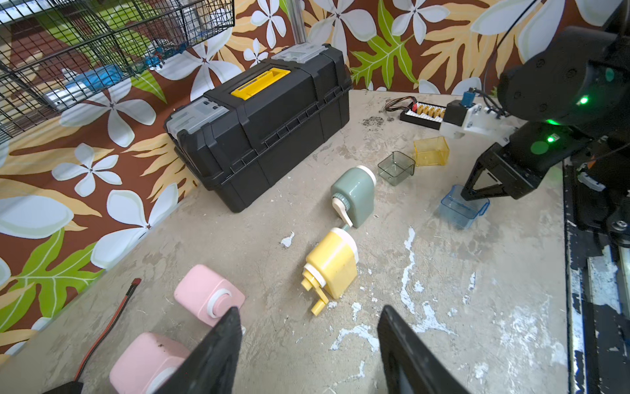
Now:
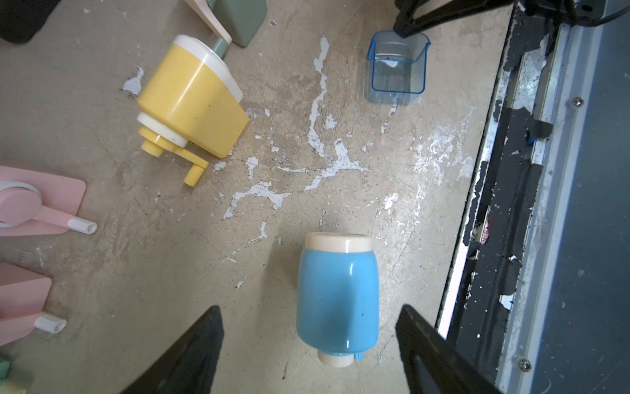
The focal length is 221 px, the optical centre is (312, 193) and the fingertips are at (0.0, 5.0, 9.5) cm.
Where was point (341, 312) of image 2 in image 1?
out of view
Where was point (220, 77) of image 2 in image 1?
[353, 250]
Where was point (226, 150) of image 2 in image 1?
[339, 294]
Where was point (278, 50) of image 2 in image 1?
[379, 232]
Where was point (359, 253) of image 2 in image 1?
out of view
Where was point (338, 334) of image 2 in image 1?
out of view
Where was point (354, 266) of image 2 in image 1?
out of view
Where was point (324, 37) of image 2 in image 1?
[411, 228]
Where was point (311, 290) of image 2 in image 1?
out of view
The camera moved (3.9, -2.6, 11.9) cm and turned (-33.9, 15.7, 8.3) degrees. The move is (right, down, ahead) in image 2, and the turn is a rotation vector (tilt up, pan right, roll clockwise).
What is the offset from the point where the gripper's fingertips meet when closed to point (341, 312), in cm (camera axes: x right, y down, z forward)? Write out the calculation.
In image 1: out of view, so can't triangulate
Depth by eye ≈ 13.2 cm
Right of the camera ≈ 1.7 cm
Down from the camera ≈ 6.6 cm
Offset = (right, down, depth) - fingertips = (1.7, 6.6, 13.2) - (0.0, 5.0, 9.5) = (1.7, 1.6, 3.7) cm
Between the fingers? no
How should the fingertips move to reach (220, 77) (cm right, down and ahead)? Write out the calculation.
In image 1: (353, 250)
Lens distortion: small
With the camera's turn undone = (353, 250) rotated by (33.9, -15.7, -8.3) degrees = (289, 113)
Parallax in x = 289 - 220 = 69 px
Pixels from centre = 289 - 312 = -23 px
Depth = (focal length × move right - pixels from centre × move ahead) / parallax = (221 × 3.9 - (-23) × 11.9) / 69 = (861.9 - (-273.7)) / 69 = 1135.6 / 69 = 16.5 cm
Right of the camera ≈ -6.9 cm
Down from the camera ≈ -8.1 cm
Offset = (right, down, depth) - fingertips = (-6.9, -8.1, 16.5) - (0.0, 5.0, 9.5) = (-6.9, -13.1, 7.0) cm
Between the fingers? no
